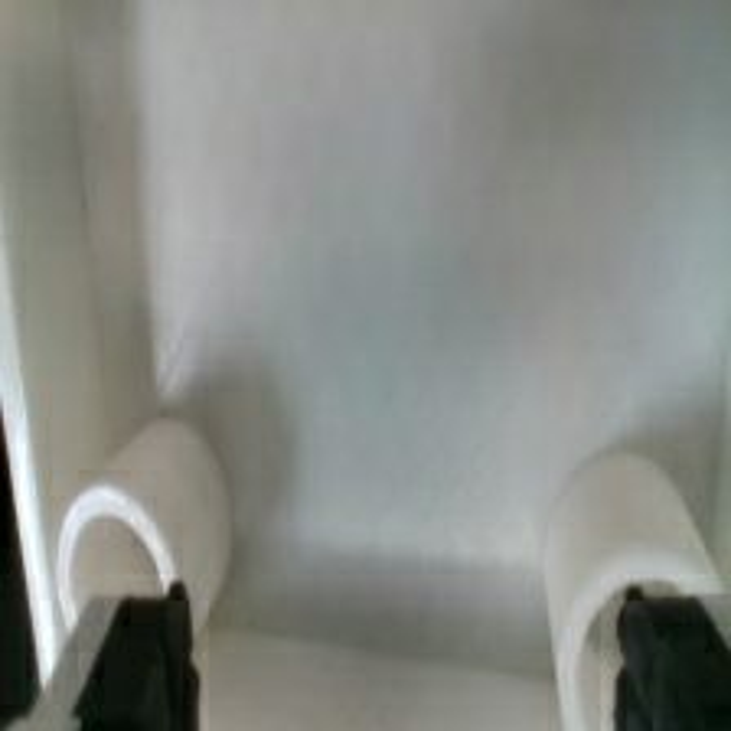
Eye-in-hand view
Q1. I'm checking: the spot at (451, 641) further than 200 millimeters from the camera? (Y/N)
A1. N

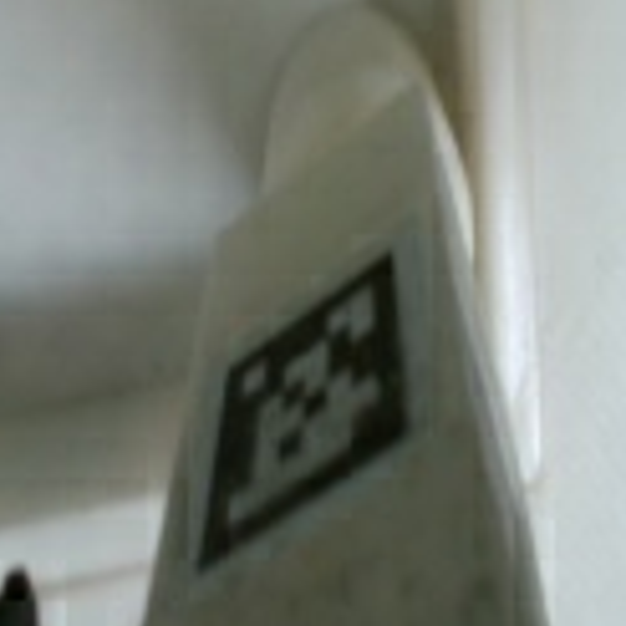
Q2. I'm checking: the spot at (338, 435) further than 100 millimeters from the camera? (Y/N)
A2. N

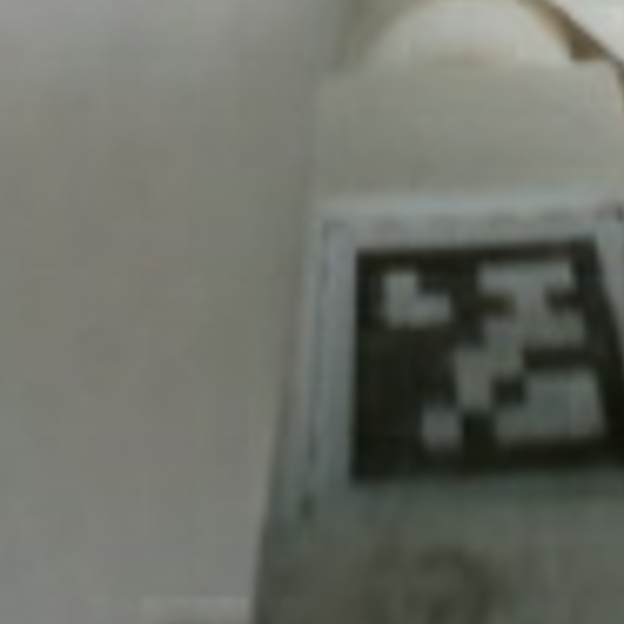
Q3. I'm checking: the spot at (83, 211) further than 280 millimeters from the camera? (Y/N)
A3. N

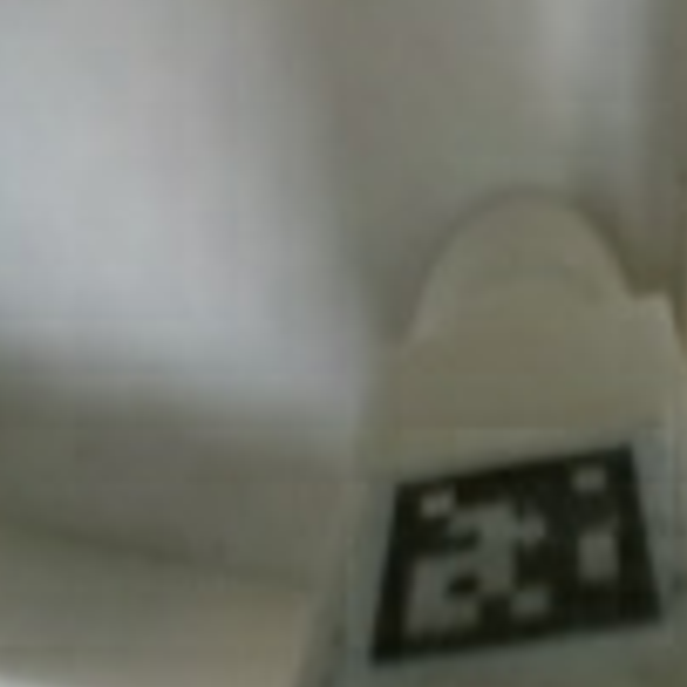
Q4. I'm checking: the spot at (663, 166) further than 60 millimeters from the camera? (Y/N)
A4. Y

